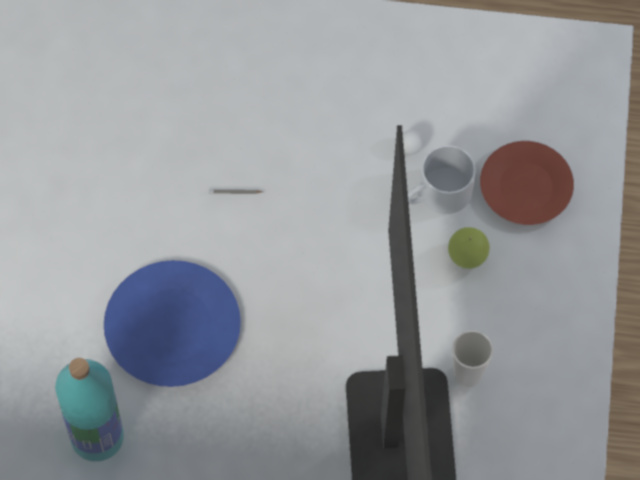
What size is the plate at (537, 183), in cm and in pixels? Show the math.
Real size ≈ 16.1 cm
Opposite edges: (480, 183), (573, 183)
Apparent size = 573 − 480 = 93 px
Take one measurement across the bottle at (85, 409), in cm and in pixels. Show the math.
Real size ≈ 8.6 cm
Opposite edges: (63, 415), (116, 403)
Apparent size = √((116 − 63)² + (415 − 403)²) = 54 px
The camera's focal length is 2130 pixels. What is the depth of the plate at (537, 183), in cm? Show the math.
Distance = focal length × real size ÷ apparent size = 2130 × 16.1 ÷ 93 = 368.7 cm
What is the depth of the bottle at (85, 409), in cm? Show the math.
Distance = focal length × real size ÷ apparent size = 2130 × 8.6 ÷ 54 = 339.2 cm
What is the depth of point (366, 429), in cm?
349.7
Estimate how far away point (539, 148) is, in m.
3.710
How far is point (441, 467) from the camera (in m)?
3.470
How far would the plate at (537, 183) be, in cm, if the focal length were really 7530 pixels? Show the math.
Distance = focal length × real size ÷ apparent size = 7530 × 16.1 ÷ 93 = 1303.6 cm
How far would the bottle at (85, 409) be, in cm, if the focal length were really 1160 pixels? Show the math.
Distance = focal length × real size ÷ apparent size = 1160 × 8.6 ÷ 54 = 184.7 cm
